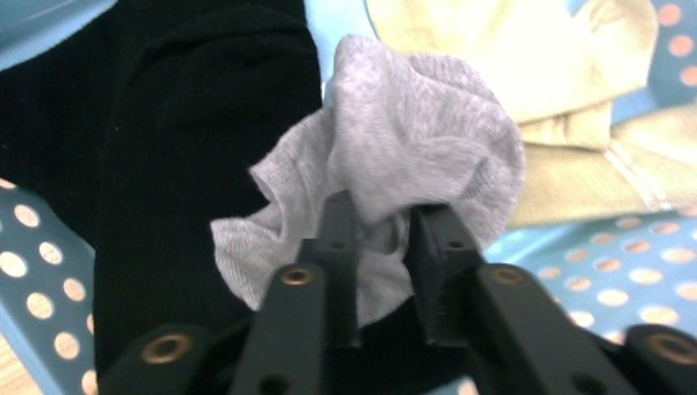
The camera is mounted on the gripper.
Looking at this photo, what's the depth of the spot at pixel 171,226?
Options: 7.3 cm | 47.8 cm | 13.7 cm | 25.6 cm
13.7 cm
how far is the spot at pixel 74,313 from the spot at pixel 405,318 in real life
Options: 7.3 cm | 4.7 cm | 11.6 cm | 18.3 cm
11.6 cm
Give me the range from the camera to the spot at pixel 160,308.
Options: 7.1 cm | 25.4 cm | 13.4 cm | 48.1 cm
13.4 cm
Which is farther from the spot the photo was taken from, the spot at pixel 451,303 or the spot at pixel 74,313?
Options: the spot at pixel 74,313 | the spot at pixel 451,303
the spot at pixel 74,313
